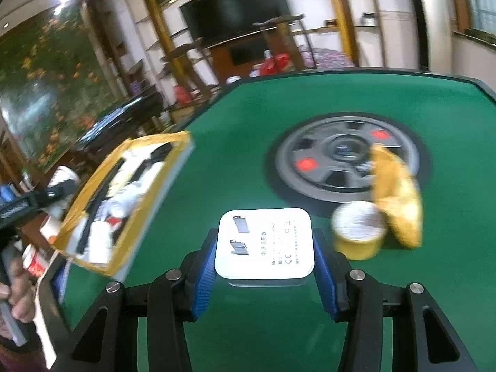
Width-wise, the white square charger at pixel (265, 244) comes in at 1.9 inches.
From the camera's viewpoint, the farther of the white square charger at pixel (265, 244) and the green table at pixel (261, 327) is the green table.
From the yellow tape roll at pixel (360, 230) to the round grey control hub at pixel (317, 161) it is 5.2 inches.
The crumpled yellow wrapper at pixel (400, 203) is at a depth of 5.0 inches.
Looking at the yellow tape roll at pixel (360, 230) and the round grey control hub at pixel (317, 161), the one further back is the round grey control hub.
